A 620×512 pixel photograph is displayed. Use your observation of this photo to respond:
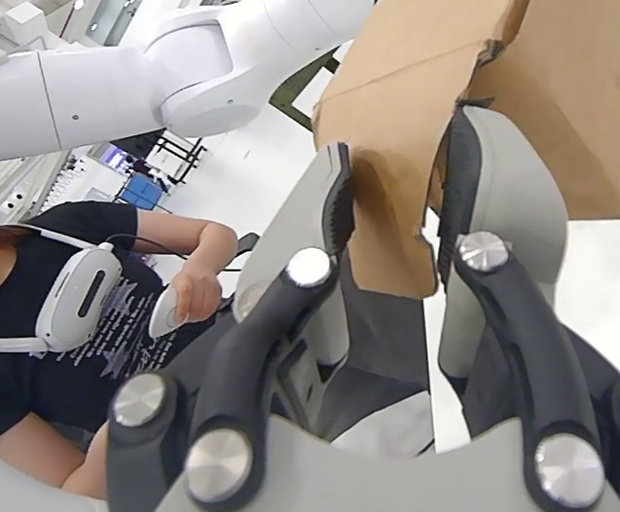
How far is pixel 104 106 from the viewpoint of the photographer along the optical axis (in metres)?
0.444

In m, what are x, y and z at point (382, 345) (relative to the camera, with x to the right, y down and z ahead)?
(0.104, 0.129, 0.723)

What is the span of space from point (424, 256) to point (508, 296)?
5.1 centimetres

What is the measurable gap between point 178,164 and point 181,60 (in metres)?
4.584

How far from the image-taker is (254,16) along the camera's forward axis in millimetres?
385

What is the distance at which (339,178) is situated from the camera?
11.7cm

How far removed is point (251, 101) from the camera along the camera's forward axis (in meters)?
0.449

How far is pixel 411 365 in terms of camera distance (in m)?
0.726

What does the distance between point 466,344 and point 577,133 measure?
85mm

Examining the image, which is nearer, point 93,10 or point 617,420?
point 617,420

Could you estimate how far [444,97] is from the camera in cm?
12.1

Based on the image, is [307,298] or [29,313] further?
[29,313]

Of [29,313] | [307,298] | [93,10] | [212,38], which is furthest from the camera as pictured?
[93,10]

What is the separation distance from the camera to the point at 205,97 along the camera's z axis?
0.439 m

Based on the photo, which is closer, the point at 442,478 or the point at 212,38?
the point at 442,478

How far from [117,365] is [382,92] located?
0.799m

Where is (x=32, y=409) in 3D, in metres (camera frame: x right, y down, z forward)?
(-0.398, 0.215, 0.817)

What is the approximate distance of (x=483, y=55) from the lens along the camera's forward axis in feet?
0.380

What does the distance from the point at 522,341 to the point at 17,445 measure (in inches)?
34.36

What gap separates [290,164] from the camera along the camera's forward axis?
119.40 inches

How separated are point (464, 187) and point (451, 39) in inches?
2.28

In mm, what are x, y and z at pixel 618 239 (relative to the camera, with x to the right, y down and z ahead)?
(223, -6, 310)

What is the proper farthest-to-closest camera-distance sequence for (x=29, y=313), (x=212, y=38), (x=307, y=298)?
1. (x=29, y=313)
2. (x=212, y=38)
3. (x=307, y=298)
